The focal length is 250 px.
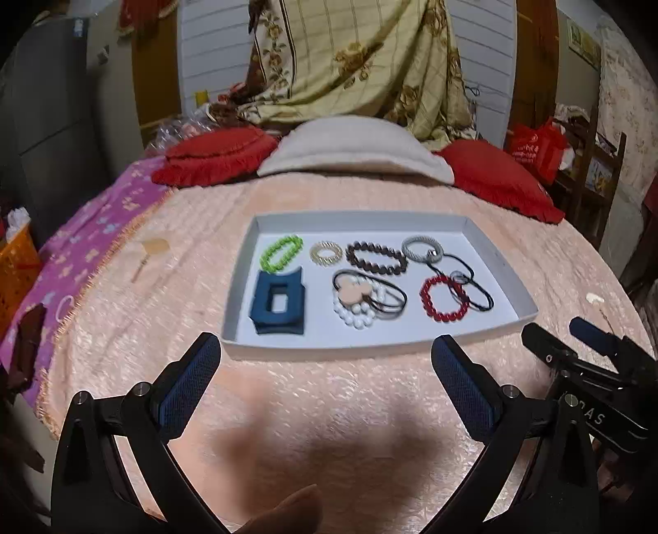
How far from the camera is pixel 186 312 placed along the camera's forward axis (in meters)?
0.25

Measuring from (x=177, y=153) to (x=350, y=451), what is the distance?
0.70 metres

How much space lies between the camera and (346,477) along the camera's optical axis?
13.9 cm

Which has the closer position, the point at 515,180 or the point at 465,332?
the point at 465,332

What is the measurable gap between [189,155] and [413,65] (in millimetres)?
943

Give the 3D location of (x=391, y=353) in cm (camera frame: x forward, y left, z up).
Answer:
(21.9, -6.1, -7.7)

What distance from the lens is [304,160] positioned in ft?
1.69

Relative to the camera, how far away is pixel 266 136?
57.2 centimetres

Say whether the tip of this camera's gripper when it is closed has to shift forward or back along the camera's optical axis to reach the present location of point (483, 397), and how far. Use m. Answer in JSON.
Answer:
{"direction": "back", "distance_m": 0.070}

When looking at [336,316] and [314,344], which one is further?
[336,316]

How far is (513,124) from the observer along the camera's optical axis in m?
0.95

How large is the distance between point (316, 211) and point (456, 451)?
33.8cm

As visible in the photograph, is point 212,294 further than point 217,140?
No

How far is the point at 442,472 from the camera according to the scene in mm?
134

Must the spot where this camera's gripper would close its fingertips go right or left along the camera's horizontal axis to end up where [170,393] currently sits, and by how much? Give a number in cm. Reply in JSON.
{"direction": "left", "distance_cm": 4.9}

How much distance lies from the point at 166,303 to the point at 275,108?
2.927ft

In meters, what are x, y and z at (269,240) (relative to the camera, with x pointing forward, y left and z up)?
(0.353, 0.079, 0.040)

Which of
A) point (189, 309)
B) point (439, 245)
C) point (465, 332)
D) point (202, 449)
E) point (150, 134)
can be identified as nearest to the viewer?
point (202, 449)

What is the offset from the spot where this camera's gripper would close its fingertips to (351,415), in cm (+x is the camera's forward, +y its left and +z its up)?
(4.9, -2.1, -8.3)

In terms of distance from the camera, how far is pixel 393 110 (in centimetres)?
89.1

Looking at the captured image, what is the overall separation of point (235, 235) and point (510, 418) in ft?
1.23

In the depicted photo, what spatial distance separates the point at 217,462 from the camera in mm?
141

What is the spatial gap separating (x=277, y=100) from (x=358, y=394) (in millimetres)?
1106

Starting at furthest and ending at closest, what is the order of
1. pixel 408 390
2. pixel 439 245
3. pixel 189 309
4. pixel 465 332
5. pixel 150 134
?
pixel 150 134 → pixel 439 245 → pixel 189 309 → pixel 465 332 → pixel 408 390

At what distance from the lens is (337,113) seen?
0.83 metres

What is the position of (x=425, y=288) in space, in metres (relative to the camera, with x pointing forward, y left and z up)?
(0.282, -0.118, -0.023)

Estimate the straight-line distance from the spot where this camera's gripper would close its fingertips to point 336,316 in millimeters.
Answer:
128
